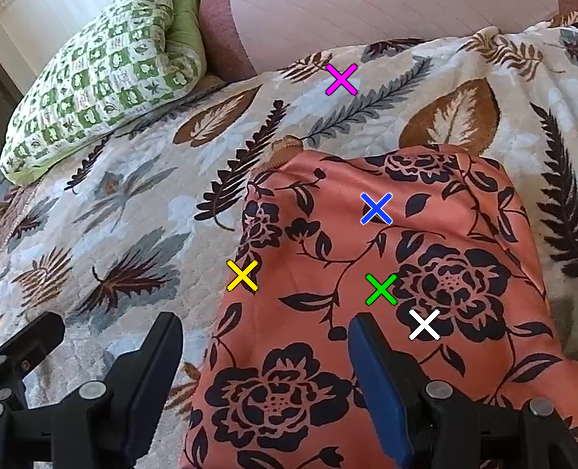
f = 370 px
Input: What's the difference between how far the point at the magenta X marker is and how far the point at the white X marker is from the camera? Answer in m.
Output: Around 0.313 meters.
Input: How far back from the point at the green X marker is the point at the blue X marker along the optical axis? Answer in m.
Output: Around 0.057 meters.
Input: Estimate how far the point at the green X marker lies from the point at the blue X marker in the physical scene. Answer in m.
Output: Around 0.080 meters.
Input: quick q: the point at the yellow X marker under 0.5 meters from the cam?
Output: Yes.
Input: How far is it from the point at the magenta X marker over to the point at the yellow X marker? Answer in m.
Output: Around 0.384 meters.
